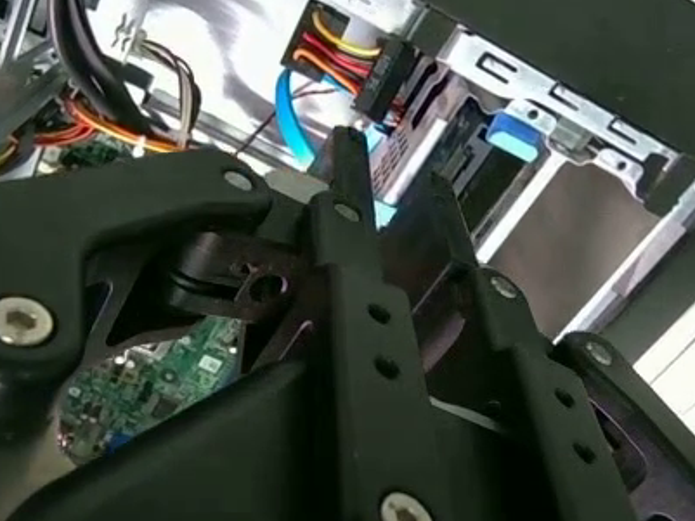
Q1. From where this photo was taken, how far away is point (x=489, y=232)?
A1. 0.243 m

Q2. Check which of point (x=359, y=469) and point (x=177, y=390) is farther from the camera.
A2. point (x=177, y=390)

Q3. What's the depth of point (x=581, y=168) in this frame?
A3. 0.327 m

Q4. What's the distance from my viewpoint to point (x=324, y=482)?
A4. 0.070 m

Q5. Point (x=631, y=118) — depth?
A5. 0.201 m

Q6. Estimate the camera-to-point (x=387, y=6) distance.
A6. 0.188 m

